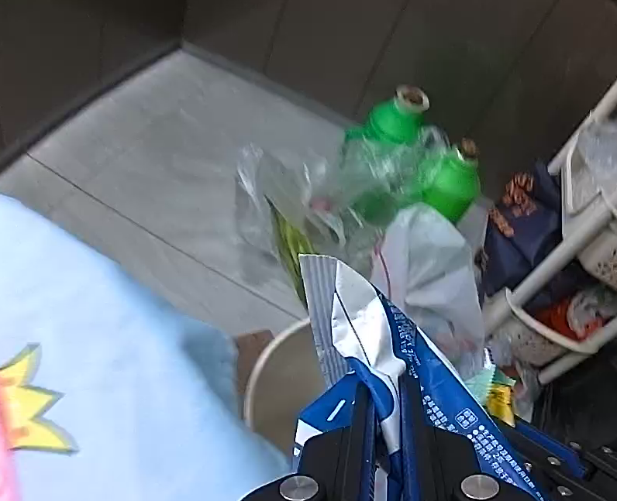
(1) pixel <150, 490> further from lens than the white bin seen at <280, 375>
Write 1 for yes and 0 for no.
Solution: 0
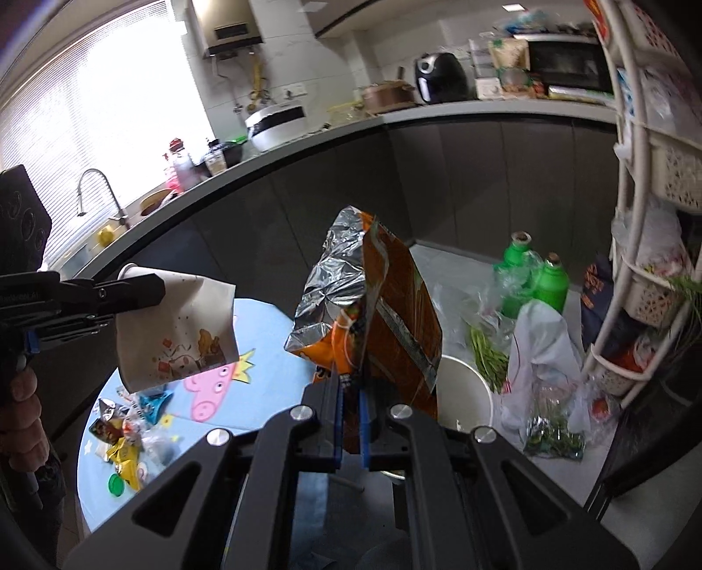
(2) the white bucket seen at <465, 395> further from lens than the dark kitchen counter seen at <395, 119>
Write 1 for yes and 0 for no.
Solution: 0
